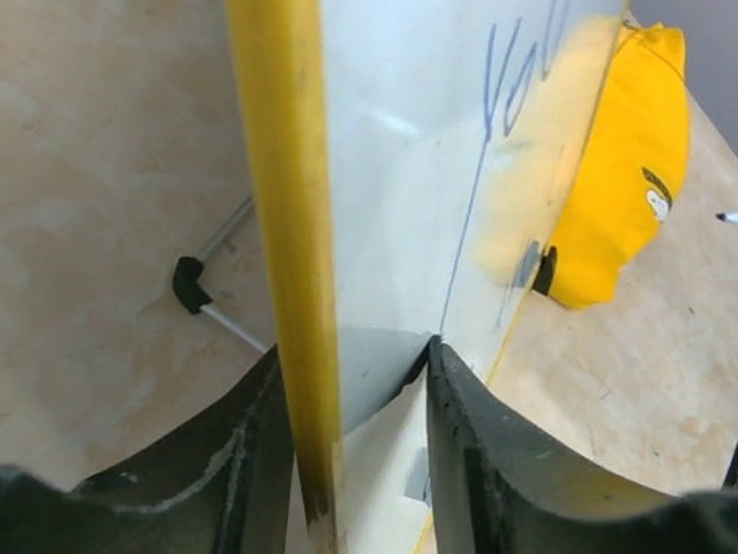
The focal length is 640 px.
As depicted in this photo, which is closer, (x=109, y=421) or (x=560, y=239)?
(x=109, y=421)

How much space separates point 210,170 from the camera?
307 mm

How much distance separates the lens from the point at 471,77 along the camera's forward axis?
0.346 ft

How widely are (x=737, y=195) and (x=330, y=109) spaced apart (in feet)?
2.338

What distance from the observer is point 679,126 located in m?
0.513

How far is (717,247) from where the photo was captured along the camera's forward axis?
58.7cm

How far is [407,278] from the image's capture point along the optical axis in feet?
0.348

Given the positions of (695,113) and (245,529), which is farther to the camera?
(695,113)

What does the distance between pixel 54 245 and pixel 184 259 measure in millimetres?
51

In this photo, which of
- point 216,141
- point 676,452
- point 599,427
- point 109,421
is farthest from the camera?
point 676,452

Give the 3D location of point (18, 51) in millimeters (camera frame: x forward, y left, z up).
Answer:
(275, 153, 99)

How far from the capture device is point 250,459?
8.6 cm

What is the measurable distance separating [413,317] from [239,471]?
0.160ft

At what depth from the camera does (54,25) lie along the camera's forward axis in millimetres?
291

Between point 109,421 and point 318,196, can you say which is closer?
point 318,196

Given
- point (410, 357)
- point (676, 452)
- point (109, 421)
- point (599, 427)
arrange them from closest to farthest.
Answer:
1. point (410, 357)
2. point (109, 421)
3. point (599, 427)
4. point (676, 452)

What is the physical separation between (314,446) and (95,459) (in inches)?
6.62

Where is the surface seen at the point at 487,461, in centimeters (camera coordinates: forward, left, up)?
(8.2, -1.5, -2.4)

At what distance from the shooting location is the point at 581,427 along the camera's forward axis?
0.383 meters

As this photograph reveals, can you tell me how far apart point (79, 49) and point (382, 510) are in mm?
256

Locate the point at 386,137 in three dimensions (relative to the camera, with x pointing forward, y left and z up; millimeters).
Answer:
(77, -2, 17)

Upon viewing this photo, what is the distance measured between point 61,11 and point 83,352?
16.6 cm

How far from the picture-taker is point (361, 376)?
99 millimetres
